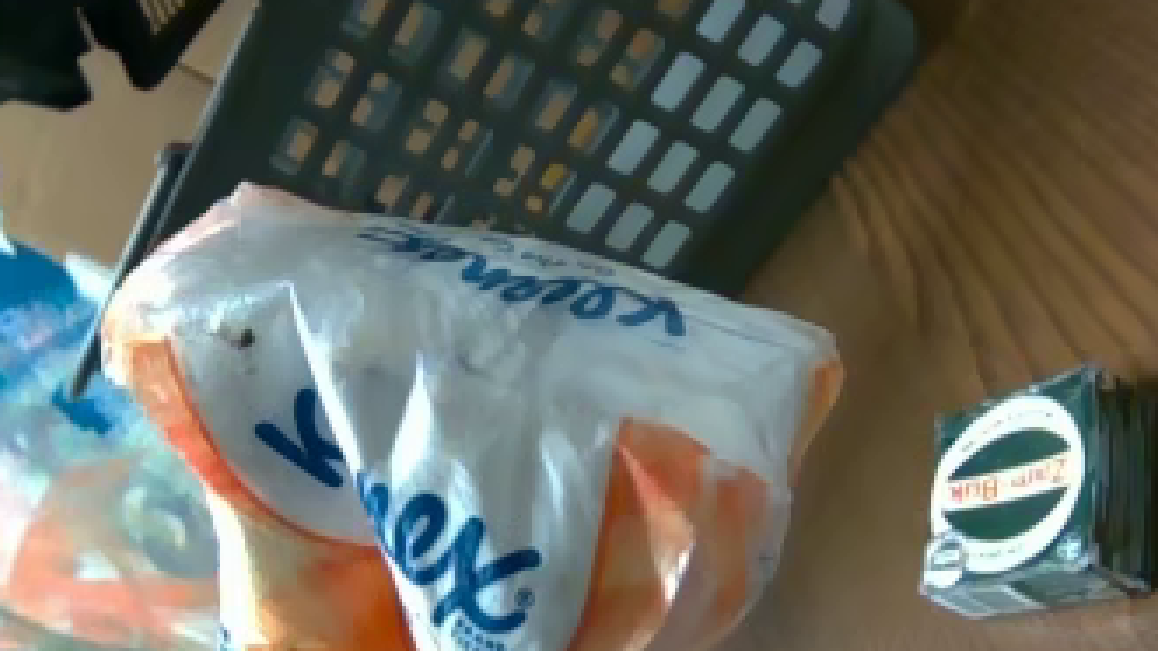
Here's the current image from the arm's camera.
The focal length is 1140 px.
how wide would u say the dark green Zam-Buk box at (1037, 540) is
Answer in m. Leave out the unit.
0.061
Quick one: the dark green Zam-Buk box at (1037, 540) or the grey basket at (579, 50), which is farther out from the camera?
grey basket
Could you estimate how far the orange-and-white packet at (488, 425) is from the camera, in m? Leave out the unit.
0.078
